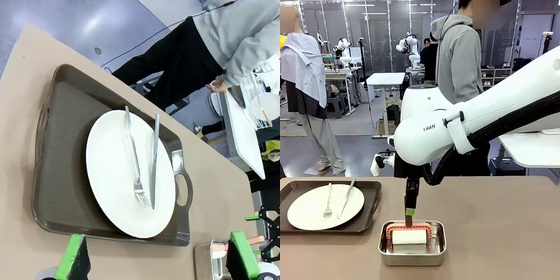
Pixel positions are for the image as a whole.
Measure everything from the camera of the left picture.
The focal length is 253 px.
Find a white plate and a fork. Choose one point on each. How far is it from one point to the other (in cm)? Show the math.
White plate: at (114, 173), depth ≈ 45.4 cm
Fork: at (138, 186), depth ≈ 49.6 cm
Gap in the image plane ≈ 5.0 cm
Depth gap = 49.6 − 45.4 = 4.2 cm
Distance = √(gap in the image plane² + depth gap²) = √(5.0² + 4.2²) = 6.5 cm
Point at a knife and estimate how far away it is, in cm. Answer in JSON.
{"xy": [154, 162], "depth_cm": 55.1}
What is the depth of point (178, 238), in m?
0.569
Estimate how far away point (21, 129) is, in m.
0.336
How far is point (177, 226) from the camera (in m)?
0.585
